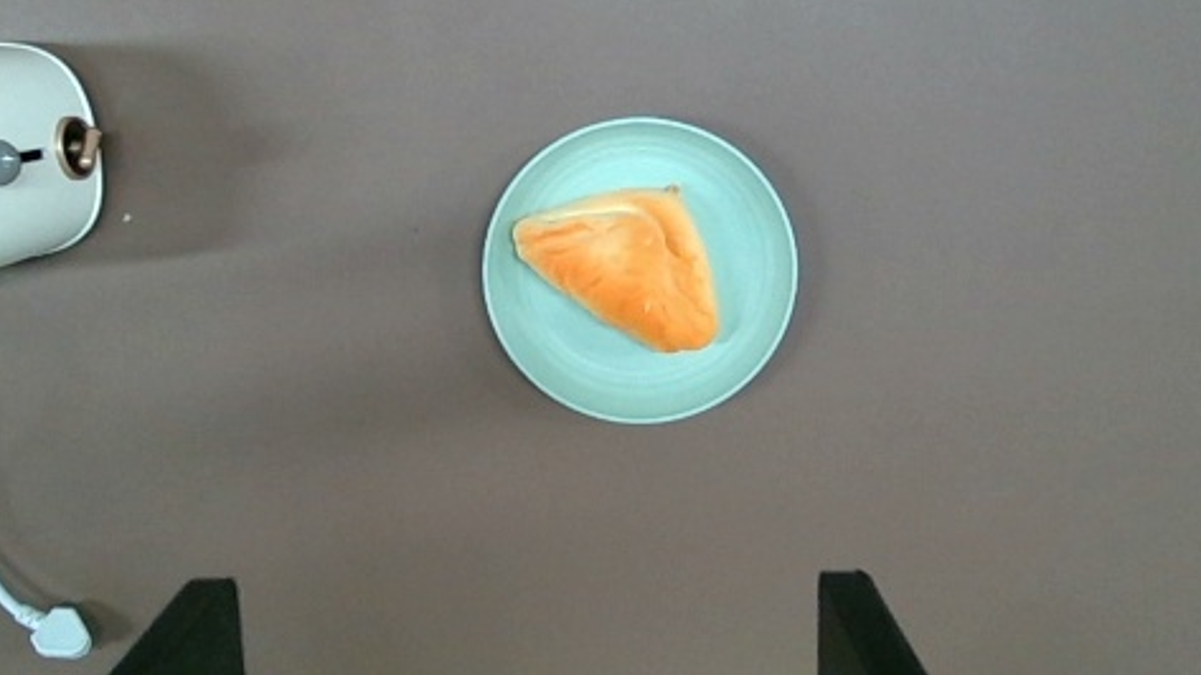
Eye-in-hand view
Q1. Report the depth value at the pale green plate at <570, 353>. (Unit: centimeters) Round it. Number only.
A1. 65

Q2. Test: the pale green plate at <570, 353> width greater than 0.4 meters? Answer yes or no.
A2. No

